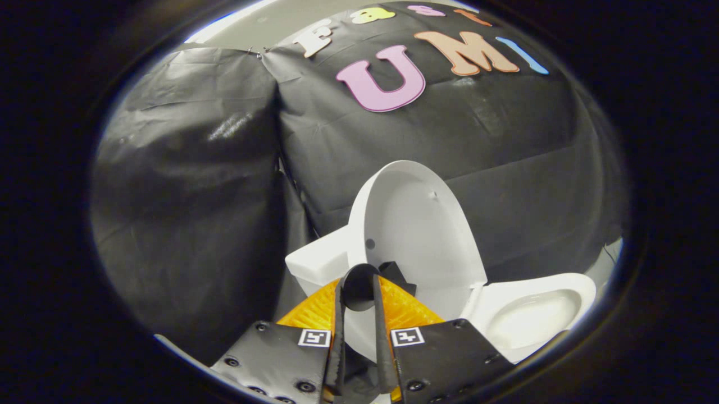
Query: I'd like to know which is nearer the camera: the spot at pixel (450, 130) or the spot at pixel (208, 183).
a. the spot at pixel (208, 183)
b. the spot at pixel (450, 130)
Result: a
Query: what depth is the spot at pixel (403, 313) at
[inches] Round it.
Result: 3in.
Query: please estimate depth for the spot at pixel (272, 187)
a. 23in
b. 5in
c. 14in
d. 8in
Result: a
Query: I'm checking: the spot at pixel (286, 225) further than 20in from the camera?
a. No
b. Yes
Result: b
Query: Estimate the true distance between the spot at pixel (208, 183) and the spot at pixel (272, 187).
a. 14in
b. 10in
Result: b
